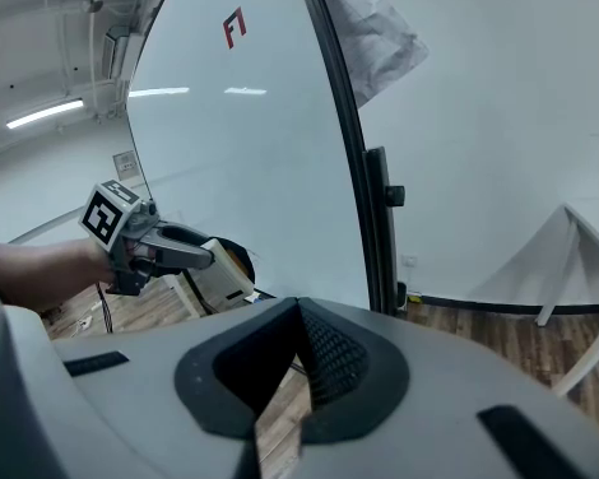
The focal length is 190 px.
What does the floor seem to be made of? Wood or wood-look planks
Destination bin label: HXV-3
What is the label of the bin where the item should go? The item should go in the bin labelled HXV-3.
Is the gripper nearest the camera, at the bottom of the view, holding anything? No, it doesn't appear to be holding anything.
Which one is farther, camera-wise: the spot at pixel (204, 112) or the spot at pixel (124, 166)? That would be the spot at pixel (124, 166).
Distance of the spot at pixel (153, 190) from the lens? About 85.8 cm.
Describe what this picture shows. A gripper's-eye view of a white-walled room with a large glossy white board, while a person's hand at the left holds another gripper with a black-and-white marker cube on it.
